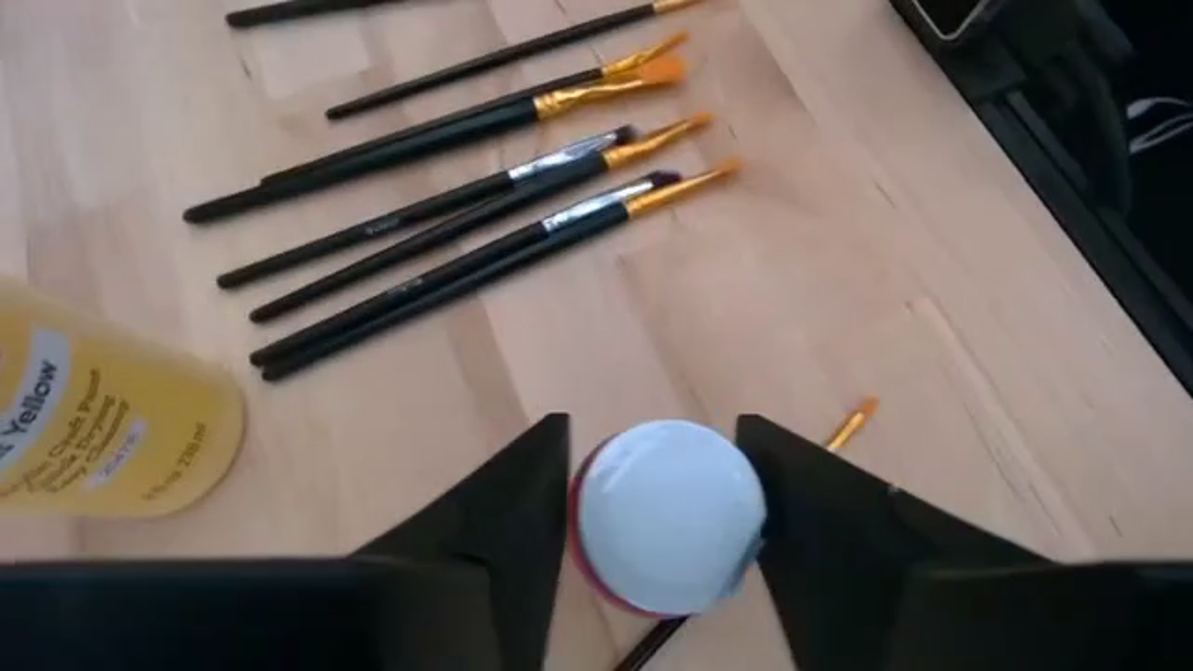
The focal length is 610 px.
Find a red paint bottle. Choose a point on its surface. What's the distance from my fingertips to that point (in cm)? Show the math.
Where the fingertips would meet: at (657, 446), depth ≈ 11.0 cm
Red paint bottle: at (666, 517), depth ≈ 8.2 cm
Ahead = object depth − fingertip depth = 8.2 − 11.0 = -2.8 cm
Right of the fingertips ≈ -0.1 cm
Down from the fingertips ≈ 0.5 cm
Straight-line distance = √(ahead² + right² + down²) = √((-2.8)² + (-0.1)² + 0.5²) = 2.8 cm
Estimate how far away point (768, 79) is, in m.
0.230
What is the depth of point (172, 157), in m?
0.221
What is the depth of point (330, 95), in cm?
22.9
